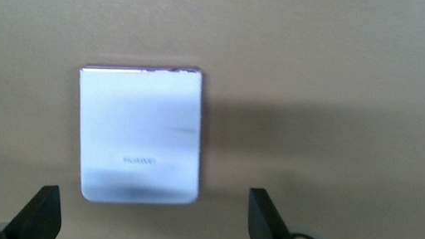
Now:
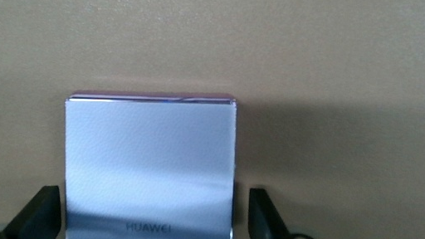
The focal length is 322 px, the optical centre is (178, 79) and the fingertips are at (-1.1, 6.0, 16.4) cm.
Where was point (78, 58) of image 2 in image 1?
[87, 40]
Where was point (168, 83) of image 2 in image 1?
[153, 59]
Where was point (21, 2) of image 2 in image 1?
out of view
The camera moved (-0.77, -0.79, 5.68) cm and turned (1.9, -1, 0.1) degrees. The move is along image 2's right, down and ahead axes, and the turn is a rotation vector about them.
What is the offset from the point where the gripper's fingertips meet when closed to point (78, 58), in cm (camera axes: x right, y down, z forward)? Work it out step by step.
In image 1: (87, 40)
Lens distortion: small
Corrected for the turn = (87, 40) rotated by (-1.9, 1, -0.1) degrees = (93, 51)
Shift in x = 93 − 78 = 15 px
Pixels from centre = 93 − 178 = -85 px
Depth = (focal length × move right − pixels from centre × move ahead) ÷ shift = (322 × (-0.77) − (-85) × 5.68) ÷ 15 = (-247.94 − (-482.8)) ÷ 15 = 234.86 ÷ 15 = 15.7 cm
Right of the camera = (x − centre x) × depth ÷ focal length = (78 − 178) × 15.7 ÷ 322 = -4.9 cm
Down from the camera = (y − centre y) × depth ÷ focal length = (58 − 79) × 15.7 ÷ 322 = -1.0 cm
Offset = (right, down, depth) − fingertips = (-4.9, -1.0, 15.7) − (-1.1, 6.0, 16.4) = (-3.8, -7.0, -0.7) cm
Between the fingers? no
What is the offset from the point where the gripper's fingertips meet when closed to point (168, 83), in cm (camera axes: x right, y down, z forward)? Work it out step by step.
In image 1: (153, 59)
Lens distortion: small
Corrected for the turn = (153, 59) rotated by (-1.9, 1, -0.1) degrees = (159, 70)
Shift in y = 70 − 83 = -13 px
Pixels from centre = 70 − 79 = -9 px
Depth = (focal length × move down − pixels from centre × move ahead) ÷ shift = (322 × (-0.79) − (-9) × 5.68) ÷ (-13) = (-254.38 − (-51.12)) ÷ (-13) = -203.26 ÷ (-13) = 15.6 cm
Right of the camera = (x − centre x) × depth ÷ focal length = (168 − 178) × 15.6 ÷ 322 = -0.5 cm
Down from the camera = (y − centre y) × depth ÷ focal length = (83 − 79) × 15.6 ÷ 322 = 0.2 cm
Offset = (right, down, depth) − fingertips = (-0.5, 0.2, 15.6) − (-1.1, 6.0, 16.4) = (0.6, -5.8, -0.8) cm
Between the fingers? no
